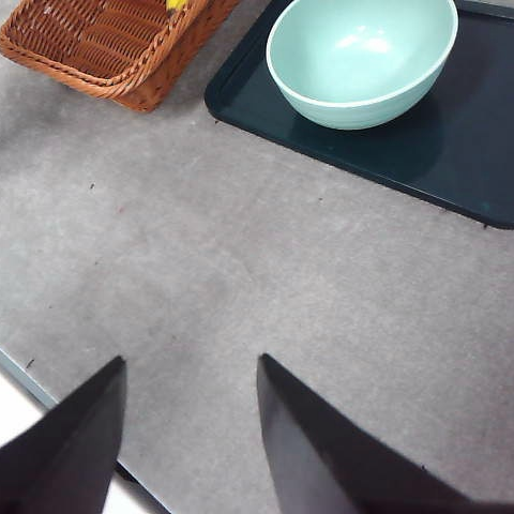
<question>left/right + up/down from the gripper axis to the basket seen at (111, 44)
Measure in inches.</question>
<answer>The in-plane displacement from the gripper axis to the basket seen at (111, 44) amounts to 3.0 inches to the left and 3.7 inches up.</answer>
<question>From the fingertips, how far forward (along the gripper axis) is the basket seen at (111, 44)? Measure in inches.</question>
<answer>The basket is 16.7 inches ahead.</answer>
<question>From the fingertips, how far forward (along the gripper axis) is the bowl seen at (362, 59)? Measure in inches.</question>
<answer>The bowl is 11.7 inches ahead.</answer>
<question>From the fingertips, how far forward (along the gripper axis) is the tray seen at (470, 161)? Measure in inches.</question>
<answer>The tray is 8.4 inches ahead.</answer>
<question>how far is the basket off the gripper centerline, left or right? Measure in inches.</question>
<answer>For the basket: 3.0 inches to the left.</answer>
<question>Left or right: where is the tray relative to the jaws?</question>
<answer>That's right.</answer>
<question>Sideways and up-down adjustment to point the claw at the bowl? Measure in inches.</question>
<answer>Adjust 5.2 inches to the right and 3.1 inches up.</answer>
